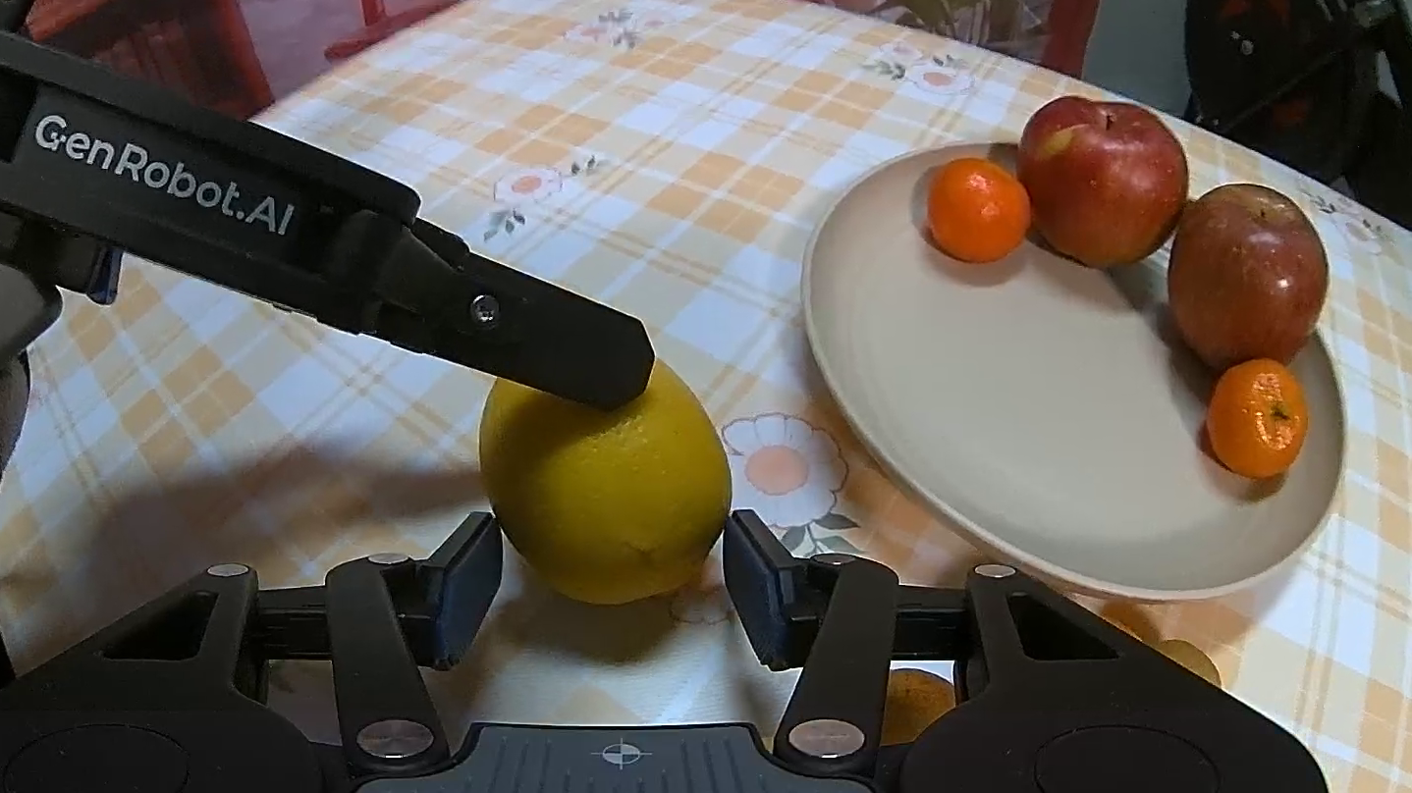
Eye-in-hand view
Suppose a detector swapped the horizontal pixel positions of the big yellow lemon at column 610, row 505 and the similar fruit at column 976, row 199, with x growing rightward. Would the x-value it gives the big yellow lemon at column 610, row 505 be too small or too large?
Answer:
Too large
Moving a pointer rightward across the image, is the similar fruit at column 976, row 199 reached after the big yellow lemon at column 610, row 505?
Answer:
Yes
Moving the beige round plate at column 1030, row 391 which way, left or right, would make it more off-centre in the picture?
Answer:
Right
